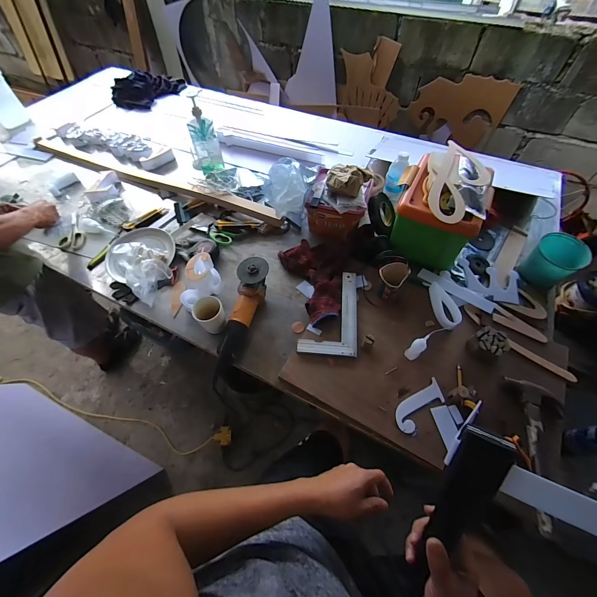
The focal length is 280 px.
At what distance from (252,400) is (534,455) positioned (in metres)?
1.05

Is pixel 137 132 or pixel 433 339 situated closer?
pixel 433 339

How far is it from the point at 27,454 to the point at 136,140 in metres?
1.25

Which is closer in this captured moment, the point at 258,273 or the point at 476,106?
the point at 258,273

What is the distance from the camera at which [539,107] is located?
140.4 cm

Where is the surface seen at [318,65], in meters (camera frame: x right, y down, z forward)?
(0.121, -1.412, 1.717)

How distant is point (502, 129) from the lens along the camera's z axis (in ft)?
5.04

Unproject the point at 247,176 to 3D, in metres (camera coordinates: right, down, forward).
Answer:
(-0.191, -0.457, 1.057)

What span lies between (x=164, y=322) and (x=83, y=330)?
57.0 centimetres

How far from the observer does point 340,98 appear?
1801 mm

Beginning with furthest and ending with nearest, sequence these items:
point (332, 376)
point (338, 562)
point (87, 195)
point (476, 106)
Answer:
point (476, 106), point (87, 195), point (332, 376), point (338, 562)

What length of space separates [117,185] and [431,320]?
47.97 inches

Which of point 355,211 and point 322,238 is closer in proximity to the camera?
point 355,211

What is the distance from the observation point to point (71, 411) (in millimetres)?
1315

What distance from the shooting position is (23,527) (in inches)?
28.92

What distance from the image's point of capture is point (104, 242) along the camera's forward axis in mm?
945

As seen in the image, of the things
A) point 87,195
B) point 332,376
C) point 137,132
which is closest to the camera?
point 332,376

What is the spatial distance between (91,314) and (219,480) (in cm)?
85.7

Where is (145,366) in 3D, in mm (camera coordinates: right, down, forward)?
(-791, 353, 1462)

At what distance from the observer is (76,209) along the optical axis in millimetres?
1034

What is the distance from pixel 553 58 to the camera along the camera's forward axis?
125.7cm

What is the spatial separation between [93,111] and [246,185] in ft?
3.51

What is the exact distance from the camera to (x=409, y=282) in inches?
31.89
